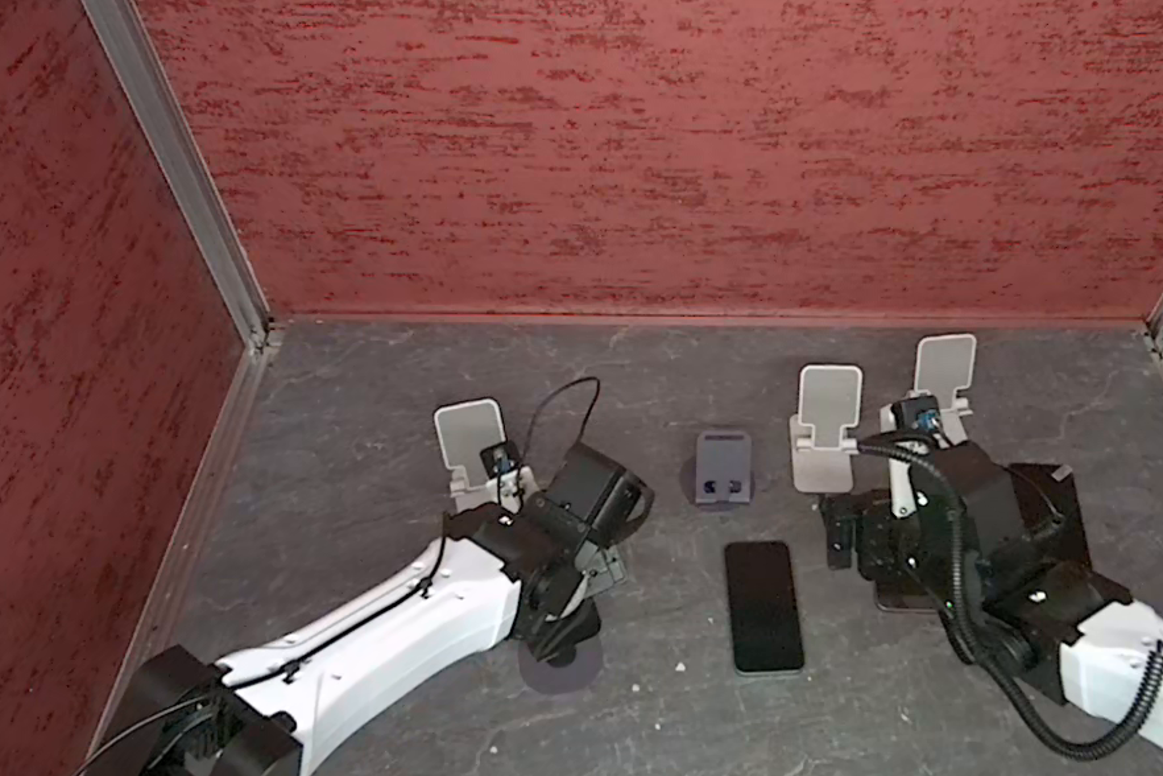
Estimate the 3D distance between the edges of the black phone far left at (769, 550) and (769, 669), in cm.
12.6
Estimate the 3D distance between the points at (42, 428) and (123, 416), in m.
0.146
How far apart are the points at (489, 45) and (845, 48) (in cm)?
35.9
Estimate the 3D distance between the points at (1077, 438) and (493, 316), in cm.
74.4
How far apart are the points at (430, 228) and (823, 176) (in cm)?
47.1
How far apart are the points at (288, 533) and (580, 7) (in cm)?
62.9
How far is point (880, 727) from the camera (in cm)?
90.7
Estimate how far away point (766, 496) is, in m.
1.068
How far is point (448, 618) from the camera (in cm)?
55.5
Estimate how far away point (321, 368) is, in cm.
118.5
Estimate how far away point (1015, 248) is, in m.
1.175
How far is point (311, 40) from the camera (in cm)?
96.8
